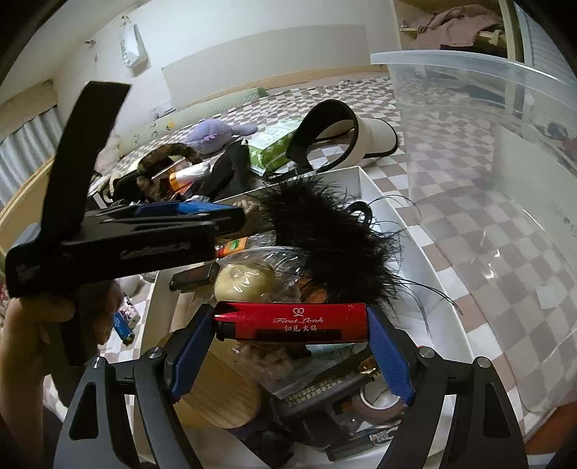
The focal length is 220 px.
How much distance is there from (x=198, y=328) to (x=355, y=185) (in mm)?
267

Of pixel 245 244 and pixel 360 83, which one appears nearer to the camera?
pixel 245 244

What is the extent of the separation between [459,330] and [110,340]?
41.3 cm

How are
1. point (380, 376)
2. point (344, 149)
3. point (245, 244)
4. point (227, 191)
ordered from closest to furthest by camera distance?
point (380, 376) → point (245, 244) → point (227, 191) → point (344, 149)

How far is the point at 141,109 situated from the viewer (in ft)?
2.98

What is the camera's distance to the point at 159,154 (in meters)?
0.40

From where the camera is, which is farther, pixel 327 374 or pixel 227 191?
pixel 227 191

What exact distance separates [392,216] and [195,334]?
0.20 metres

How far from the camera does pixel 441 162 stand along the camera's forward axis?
0.523ft

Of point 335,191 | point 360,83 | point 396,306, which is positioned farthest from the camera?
point 360,83

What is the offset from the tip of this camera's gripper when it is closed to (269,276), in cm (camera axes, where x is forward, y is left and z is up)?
(6.1, 1.9, 1.3)

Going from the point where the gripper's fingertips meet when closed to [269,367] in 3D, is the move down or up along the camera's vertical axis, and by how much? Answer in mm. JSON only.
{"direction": "down", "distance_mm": 49}

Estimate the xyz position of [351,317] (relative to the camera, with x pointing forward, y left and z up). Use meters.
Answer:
(0.104, -0.030, -0.034)

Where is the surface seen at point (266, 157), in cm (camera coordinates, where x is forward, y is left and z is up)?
(40.5, 4.7, 17.6)

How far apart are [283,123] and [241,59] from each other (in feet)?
2.80

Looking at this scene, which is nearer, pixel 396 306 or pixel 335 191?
pixel 396 306

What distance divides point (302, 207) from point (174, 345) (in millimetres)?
170

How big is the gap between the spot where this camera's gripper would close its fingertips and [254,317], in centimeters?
3.3

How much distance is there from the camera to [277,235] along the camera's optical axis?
0.25 metres

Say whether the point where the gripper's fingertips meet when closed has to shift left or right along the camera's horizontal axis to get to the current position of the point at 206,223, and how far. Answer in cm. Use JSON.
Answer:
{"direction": "left", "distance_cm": 4.2}

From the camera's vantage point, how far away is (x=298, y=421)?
0.11m

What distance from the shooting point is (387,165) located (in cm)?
35.2

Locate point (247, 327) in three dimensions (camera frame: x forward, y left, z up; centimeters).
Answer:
(10.0, 2.0, -3.7)

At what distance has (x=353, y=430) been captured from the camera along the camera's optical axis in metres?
0.12

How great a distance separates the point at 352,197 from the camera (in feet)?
0.97

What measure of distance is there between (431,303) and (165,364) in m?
0.19

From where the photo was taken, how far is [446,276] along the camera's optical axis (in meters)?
0.19
